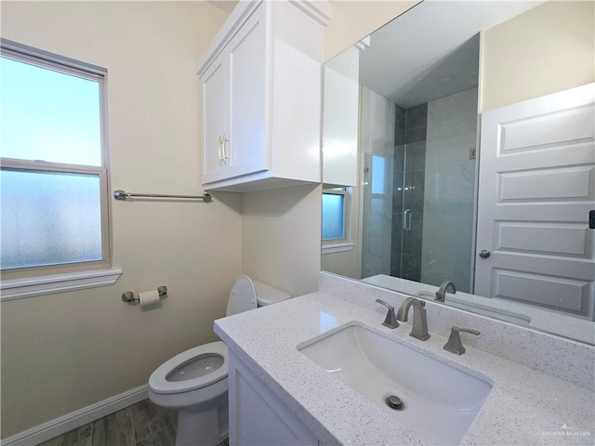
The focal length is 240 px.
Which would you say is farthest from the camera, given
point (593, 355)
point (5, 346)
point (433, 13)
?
point (5, 346)

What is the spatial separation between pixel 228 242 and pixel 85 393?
3.97ft

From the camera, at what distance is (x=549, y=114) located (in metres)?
0.65

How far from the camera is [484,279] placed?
784 millimetres

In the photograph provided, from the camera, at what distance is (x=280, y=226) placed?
1.55m

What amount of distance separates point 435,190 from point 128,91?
1789mm

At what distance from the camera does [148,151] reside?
1.52m

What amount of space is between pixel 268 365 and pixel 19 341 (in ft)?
4.94

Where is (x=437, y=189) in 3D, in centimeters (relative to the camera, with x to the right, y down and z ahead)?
(55, -13, 93)

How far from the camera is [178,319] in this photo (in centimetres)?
170

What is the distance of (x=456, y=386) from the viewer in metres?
0.65

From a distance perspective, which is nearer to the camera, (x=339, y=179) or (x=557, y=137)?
(x=557, y=137)

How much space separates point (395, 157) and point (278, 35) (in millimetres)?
741

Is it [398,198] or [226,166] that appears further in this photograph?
[226,166]

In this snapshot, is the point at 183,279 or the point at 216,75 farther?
the point at 183,279

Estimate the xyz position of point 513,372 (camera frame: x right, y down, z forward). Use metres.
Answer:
(0.56, 0.39, 0.62)

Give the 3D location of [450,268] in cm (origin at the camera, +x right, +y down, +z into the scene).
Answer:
(57, 17, 88)

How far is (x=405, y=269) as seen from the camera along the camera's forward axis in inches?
40.0

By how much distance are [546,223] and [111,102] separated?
6.80 feet

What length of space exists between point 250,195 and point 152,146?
709mm

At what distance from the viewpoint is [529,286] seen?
2.31 ft

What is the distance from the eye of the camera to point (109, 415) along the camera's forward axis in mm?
1465

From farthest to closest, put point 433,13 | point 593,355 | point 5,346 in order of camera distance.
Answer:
point 5,346
point 433,13
point 593,355
